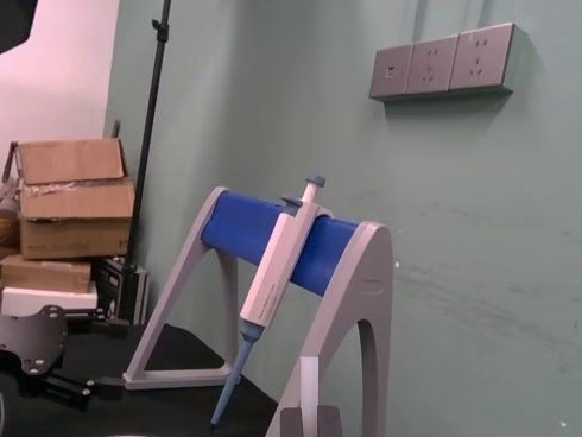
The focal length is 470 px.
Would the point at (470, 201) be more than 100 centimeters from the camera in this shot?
No.

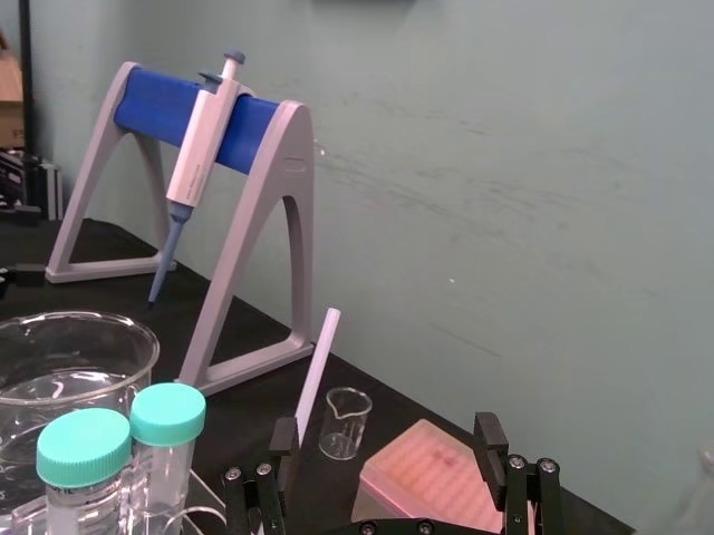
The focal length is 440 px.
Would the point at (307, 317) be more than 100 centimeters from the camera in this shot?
No.

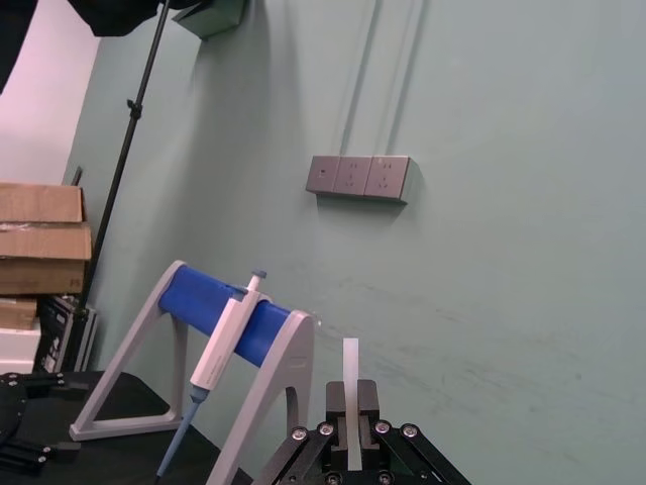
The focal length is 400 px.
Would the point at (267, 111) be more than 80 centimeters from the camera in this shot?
Yes.

